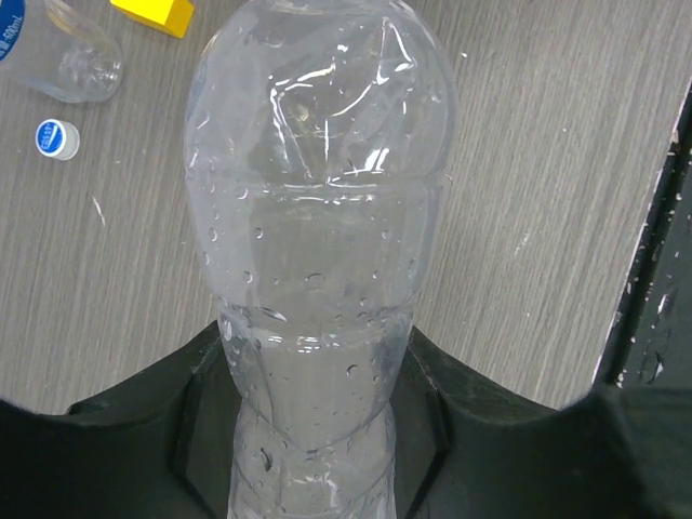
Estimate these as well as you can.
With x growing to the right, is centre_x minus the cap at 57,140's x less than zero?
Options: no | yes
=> no
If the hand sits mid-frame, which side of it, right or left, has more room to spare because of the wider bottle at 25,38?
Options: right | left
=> right
